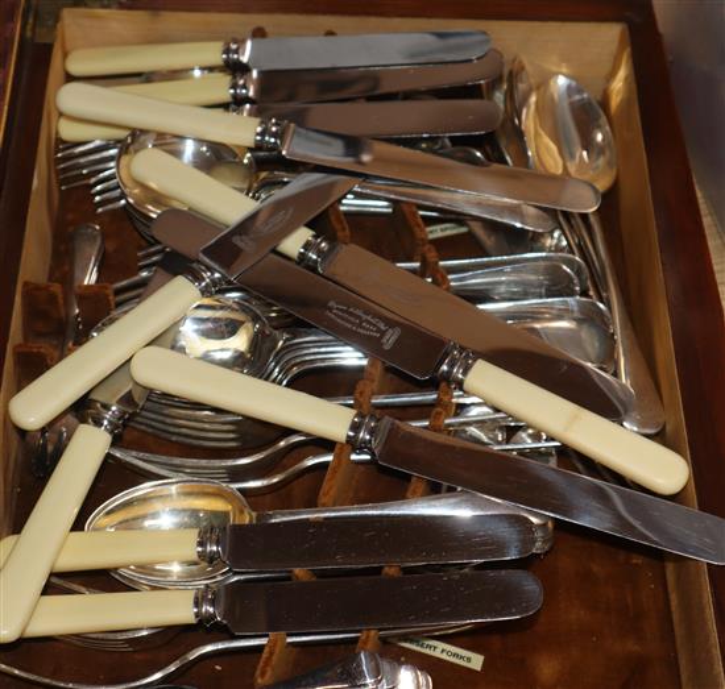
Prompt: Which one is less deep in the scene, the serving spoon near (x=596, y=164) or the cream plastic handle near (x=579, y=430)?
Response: the cream plastic handle

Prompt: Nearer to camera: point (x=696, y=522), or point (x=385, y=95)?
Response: point (x=696, y=522)

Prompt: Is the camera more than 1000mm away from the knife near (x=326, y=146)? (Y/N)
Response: N

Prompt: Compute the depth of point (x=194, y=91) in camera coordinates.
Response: 778mm

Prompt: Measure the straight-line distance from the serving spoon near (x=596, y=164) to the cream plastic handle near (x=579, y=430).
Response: 189mm

